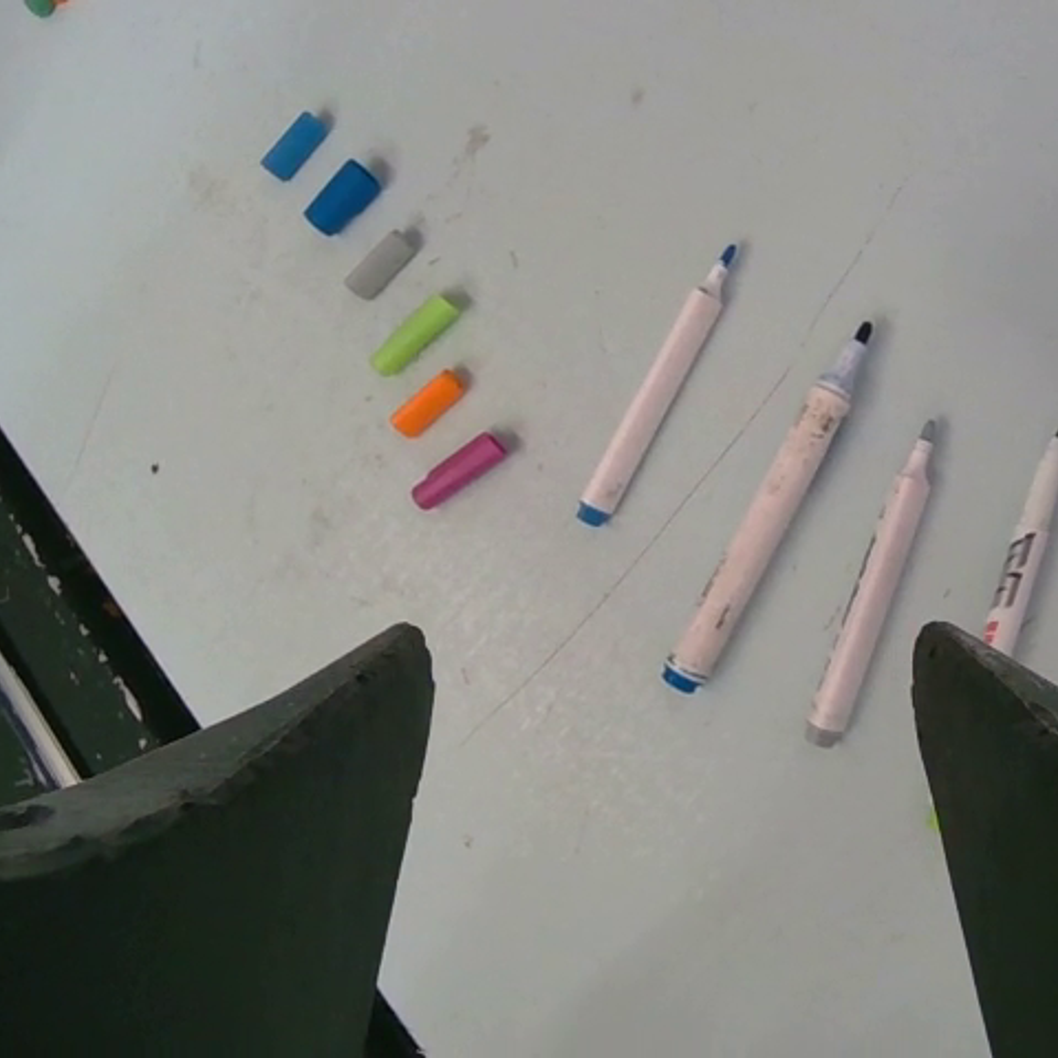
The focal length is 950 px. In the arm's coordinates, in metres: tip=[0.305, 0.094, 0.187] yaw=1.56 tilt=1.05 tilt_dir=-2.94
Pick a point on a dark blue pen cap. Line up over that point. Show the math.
Dark blue pen cap: at (351, 192)
Spot straight below the gripper: (858, 645)
Error right in the picture ≈ -0.201 m
Error up in the picture ≈ 0.189 m
Picture right, in the arm's axes = (cos(yaw), sin(yaw)) = (cos(1.56), sin(1.56)) = (0.011, 1.000)
Picture up, in the arm's axes = (-sin(yaw), cos(yaw)) = (-1.000, 0.011)
Move = error right × picture right + error up × picture up = -0.201 × (0.011, 1.000) + 0.189 × (-1.000, 0.011) = (-0.191, -0.199) m
New position = tip + move = (0.305, 0.094) + (-0.191, -0.199) = (0.114, -0.105) m
Distance to move = √((-0.191)² + (-0.199)²) = 0.276 m
Lined up to begin with (within 0.02 m)? 0.276 ≥ 0.02, so no
